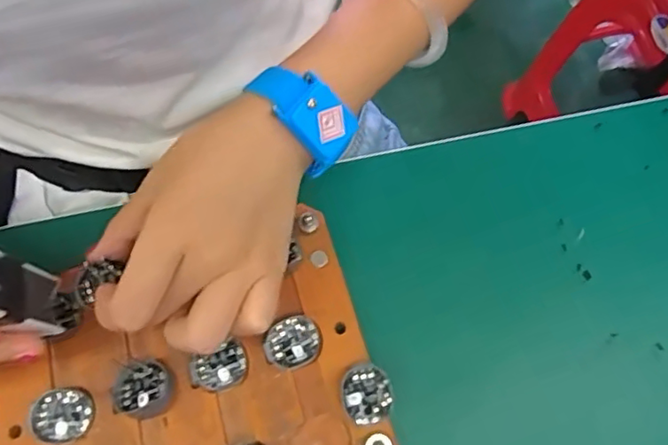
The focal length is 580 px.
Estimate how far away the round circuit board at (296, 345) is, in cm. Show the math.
Edge pixels: (262, 341), (321, 341)
Actual span ≈ 3.1 cm
Apparent span = 321 - 262 = 59 px
Distance = focal length × actual span / apparent span = 580 × 3.1 / 59 = 30.5 cm
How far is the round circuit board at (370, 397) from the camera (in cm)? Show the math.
Edge pixels: (366, 362), (366, 425)
Actual span ≈ 3.2 cm
Apparent span = 425 - 362 = 63 px
Distance = focal length × actual span / apparent span = 580 × 3.2 / 63 = 29.5 cm
